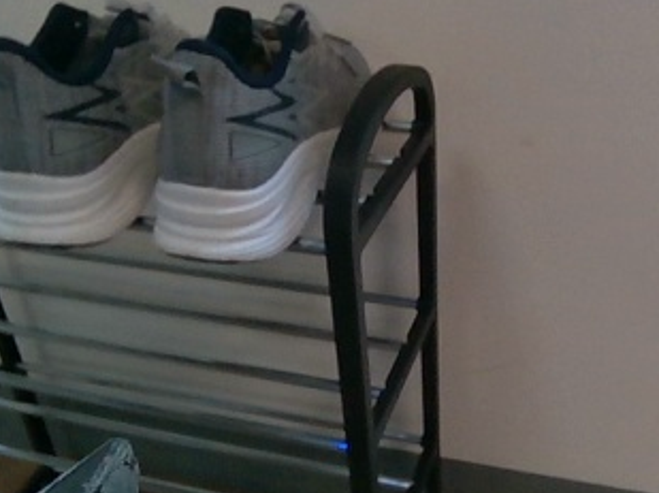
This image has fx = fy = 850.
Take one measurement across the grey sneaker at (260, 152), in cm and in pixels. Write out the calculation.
Physical size ≈ 14.5 cm
Edge pixels: (253, 260), (269, 21)
Size in pixels = √((269 − 253)² + (260 − 21)²) = 240 px
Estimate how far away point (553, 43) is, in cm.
54.6
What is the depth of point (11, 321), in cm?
85.1
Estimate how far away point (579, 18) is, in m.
0.534
